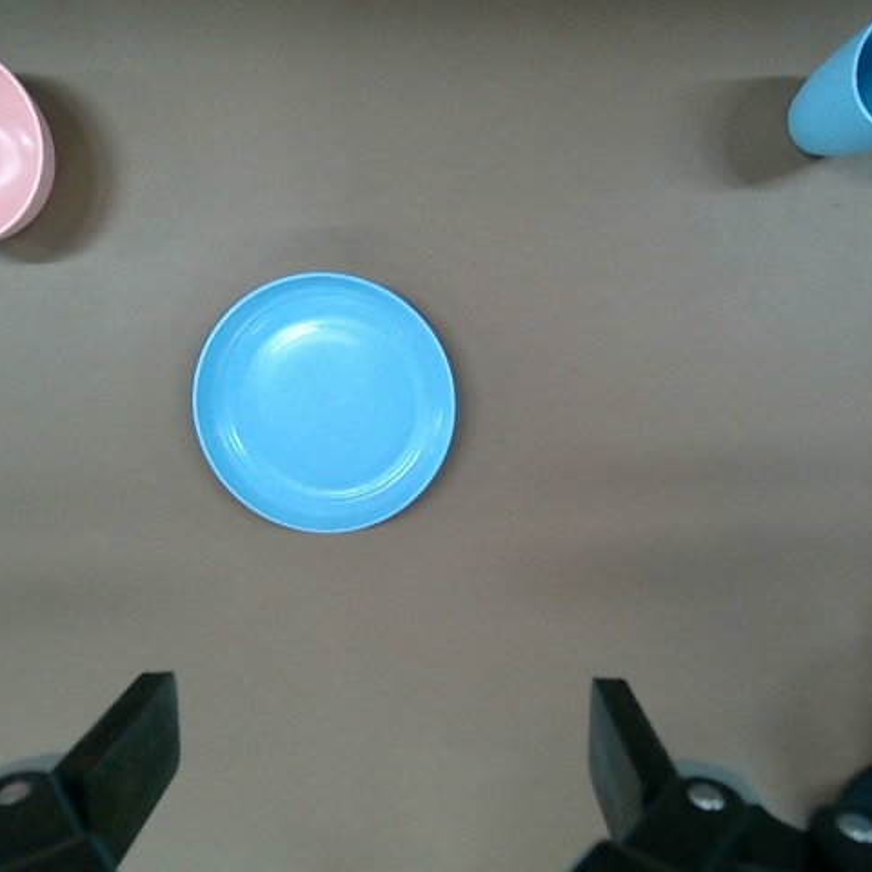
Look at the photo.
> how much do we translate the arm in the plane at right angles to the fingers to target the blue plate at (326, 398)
left: 72 millimetres and up: 46 millimetres
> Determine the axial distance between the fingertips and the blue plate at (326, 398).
394 millimetres
